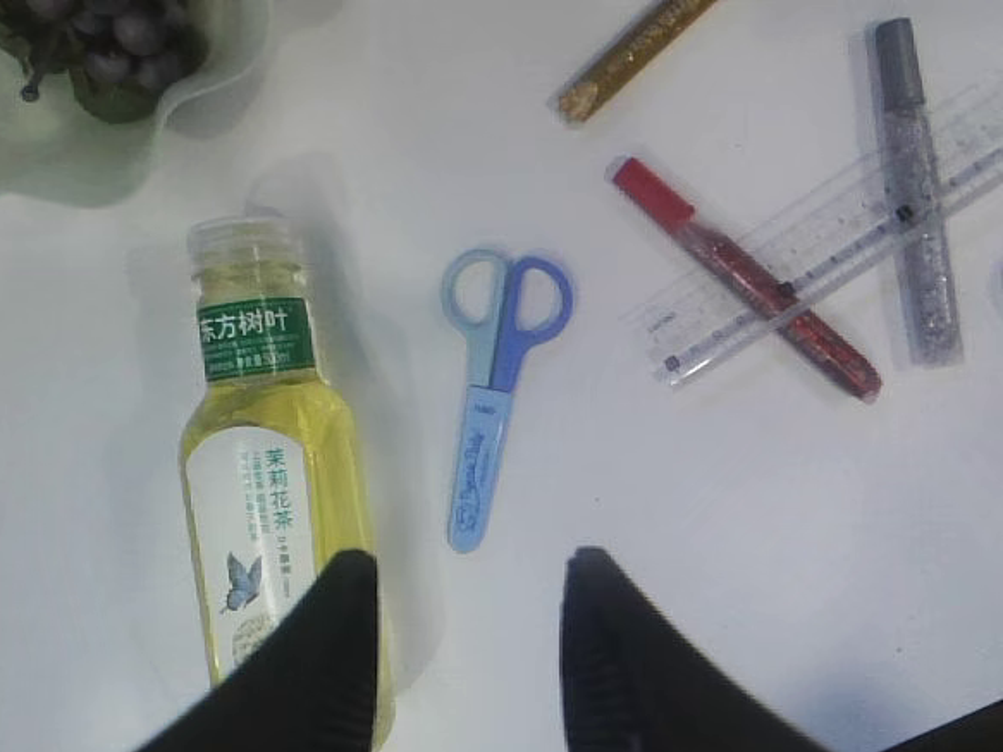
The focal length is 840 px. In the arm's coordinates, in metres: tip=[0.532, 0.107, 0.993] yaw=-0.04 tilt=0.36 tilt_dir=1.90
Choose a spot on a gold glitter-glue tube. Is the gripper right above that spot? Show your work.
Gold glitter-glue tube: pixel (652, 33)
Where the gripper would land: (537, 446)
Offset right in the image: about 0.043 m
Offset up in the image: about 0.162 m
Image right, in the arm's axes = (cos(yaw), sin(yaw)) = (cos(-0.04), sin(-0.04)) = (0.999, -0.040)
Image up, in the arm's axes = (-sin(yaw), cos(yaw)) = (0.040, 0.999)
Move = offset right * image right + offset up * image up = 0.043 * (0.999, -0.040) + 0.162 * (0.040, 0.999) = (0.049, 0.160) m
Goal = tip + move = (0.532, 0.107) + (0.049, 0.160) = (0.581, 0.267) m
Distance to move = sqrt(0.049^2 + 0.160^2) = 0.167 m
Lined up (within 0.02 m)? 0.167 >= 0.02, so no
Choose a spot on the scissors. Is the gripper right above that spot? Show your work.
Scissors: pixel (499, 345)
Where the gripper would land: (537, 446)
Offset right in the image: about -0.016 m
Offset up in the image: about 0.041 m
Image right, in the arm's axes = (cos(yaw), sin(yaw)) = (cos(-0.04), sin(-0.04)) = (0.999, -0.040)
Image up, in the arm's axes = (-sin(yaw), cos(yaw)) = (0.040, 0.999)
Move = offset right * image right + offset up * image up = -0.016 * (0.999, -0.040) + 0.041 * (0.040, 0.999) = (-0.014, 0.042) m
Goal = tip + move = (0.532, 0.107) + (-0.014, 0.042) = (0.518, 0.149) m
Distance to move = sqrt((-0.014)^2 + 0.042^2) = 0.044 m
Lined up (within 0.02 m)? 0.044 >= 0.02, so no
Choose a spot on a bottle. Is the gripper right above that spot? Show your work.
Bottle: pixel (270, 468)
Where the gripper would land: (537, 446)
Offset right in the image: about -0.091 m
Offset up in the image: about -0.004 m
Image right, in the arm's axes = (cos(yaw), sin(yaw)) = (cos(-0.04), sin(-0.04)) = (0.999, -0.040)
Image up, in the arm's axes = (-sin(yaw), cos(yaw)) = (0.040, 0.999)
Move = offset right * image right + offset up * image up = -0.091 * (0.999, -0.040) + (-0.004) * (0.040, 0.999) = (-0.091, 0.000) m
Goal = tip + move = (0.532, 0.107) + (-0.091, 0.000) = (0.441, 0.107) m
Distance to move = sqrt((-0.091)^2 + 0.000^2) = 0.091 m
Lined up (within 0.02 m)? 0.091 >= 0.02, so no
